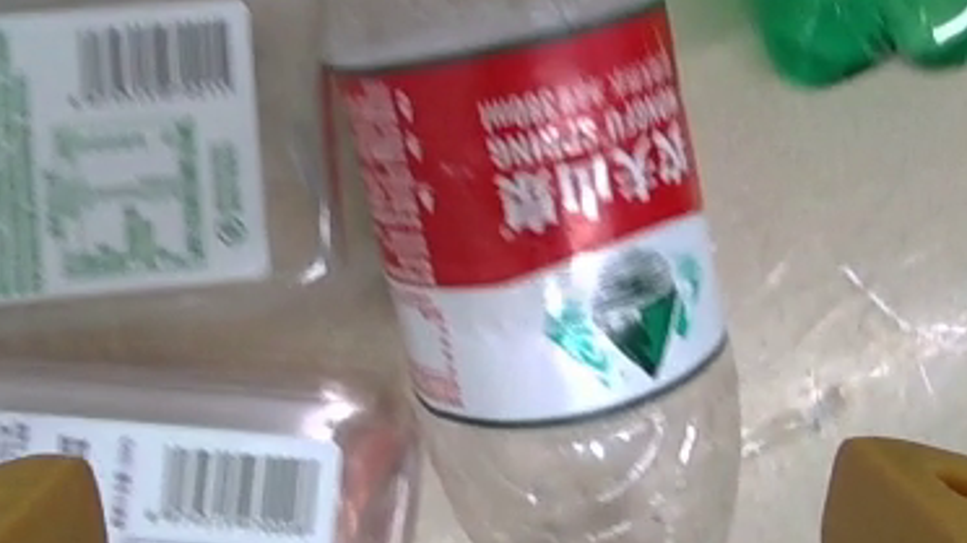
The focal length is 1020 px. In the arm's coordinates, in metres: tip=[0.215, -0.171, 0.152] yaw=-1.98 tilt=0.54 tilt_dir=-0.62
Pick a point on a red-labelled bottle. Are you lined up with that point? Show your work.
Red-labelled bottle: pixel (536, 258)
Spot straight below the gripper: (389, 340)
Error right in the image ≈ 0.022 m
Error up in the image ≈ 0.016 m
Image right, in the arm's axes = (cos(yaw), sin(yaw)) = (cos(-1.98), sin(-1.98)) = (-0.398, -0.917)
Image up, in the arm's axes = (-sin(yaw), cos(yaw)) = (0.917, -0.398)
Move = error right · image right + error up · image up = 0.022 · (-0.398, -0.917) + 0.016 · (0.917, -0.398) = (0.006, -0.027) m
Target = tip + move = (0.215, -0.171) + (0.006, -0.027) = (0.221, -0.198) m
Distance to move = √(0.006² + (-0.027)²) = 0.028 m
Lined up (within 0.02 m)? 0.028 ≥ 0.02, so no
